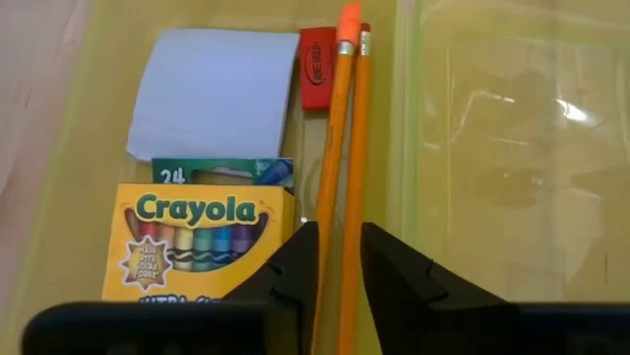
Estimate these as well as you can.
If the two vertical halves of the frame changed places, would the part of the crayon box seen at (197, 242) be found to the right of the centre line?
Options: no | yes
yes
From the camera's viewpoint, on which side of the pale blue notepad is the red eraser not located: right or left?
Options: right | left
left
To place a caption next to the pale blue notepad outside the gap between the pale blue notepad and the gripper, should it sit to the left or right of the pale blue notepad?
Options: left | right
left
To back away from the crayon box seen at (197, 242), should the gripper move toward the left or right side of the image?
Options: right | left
right
